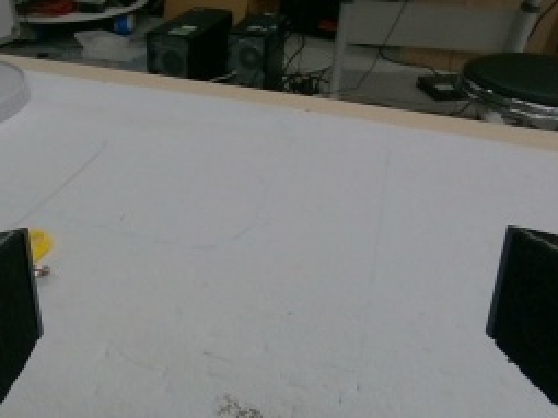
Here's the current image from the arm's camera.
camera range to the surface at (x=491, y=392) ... 8 in
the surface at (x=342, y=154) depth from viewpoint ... 14 in
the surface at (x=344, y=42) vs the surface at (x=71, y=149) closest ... The surface at (x=71, y=149)
